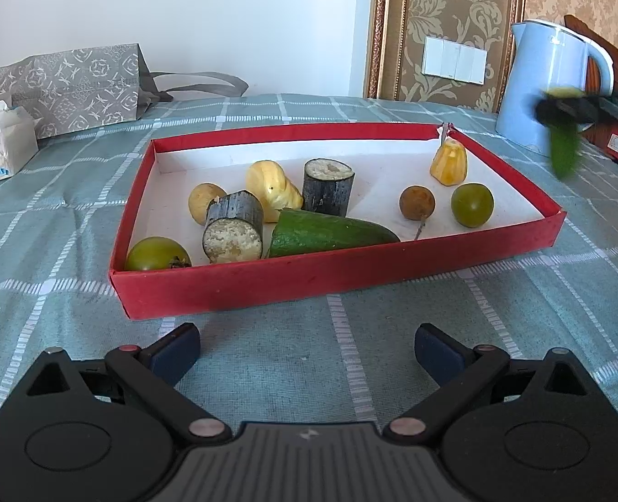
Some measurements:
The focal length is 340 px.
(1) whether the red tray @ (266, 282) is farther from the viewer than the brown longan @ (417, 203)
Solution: nope
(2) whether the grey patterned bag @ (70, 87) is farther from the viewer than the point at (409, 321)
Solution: yep
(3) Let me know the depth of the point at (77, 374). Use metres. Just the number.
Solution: 0.069
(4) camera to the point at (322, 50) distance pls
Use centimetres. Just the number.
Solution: 68.4
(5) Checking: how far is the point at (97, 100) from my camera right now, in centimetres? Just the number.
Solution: 39.1
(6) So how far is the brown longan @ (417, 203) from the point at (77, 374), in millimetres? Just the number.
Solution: 234
